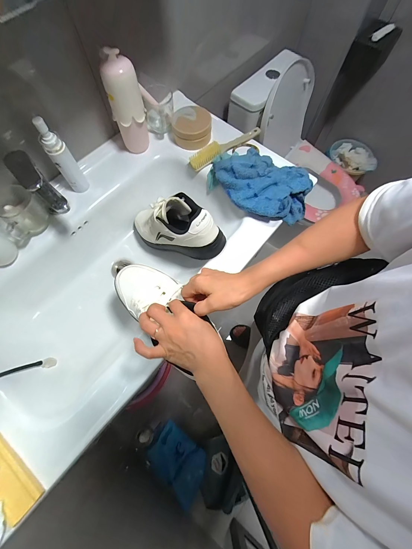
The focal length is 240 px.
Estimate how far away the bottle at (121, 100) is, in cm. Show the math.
Opposite edges: (108, 46), (141, 153)
True span across the view ≈ 26.5 cm
Apparent span = √((141 − 108)² + (153 − 46)²) = 112 px
Distance from the camera = focal length × true span ÷ apparent span = 240 × 26.5 ÷ 112 = 56.8 cm
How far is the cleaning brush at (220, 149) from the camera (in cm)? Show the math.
Opposite edges: (191, 166), (258, 127)
True span across the view ≈ 21.2 cm
Apparent span = √((258 − 191)² + (166 − 127)²) = 78 px
Distance from the camera = focal length × true span ÷ apparent span = 240 × 21.2 ÷ 78 = 65.2 cm
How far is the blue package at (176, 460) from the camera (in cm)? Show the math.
Opposite edges: (150, 446), (199, 490)
True span across the view ≈ 27.7 cm
Apparent span = √((199 − 150)² + (490 − 446)²) = 66 px
Distance from the camera = focal length × true span ÷ apparent span = 240 × 27.7 ÷ 66 = 100.7 cm
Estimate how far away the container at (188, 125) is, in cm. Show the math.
Opposite edges: (191, 105), (191, 150)
True span across the view ≈ 12.3 cm
Apparent span = 150 − 105 = 45 px
Distance from the camera = focal length × true span ÷ apparent span = 240 × 12.3 ÷ 45 = 65.6 cm
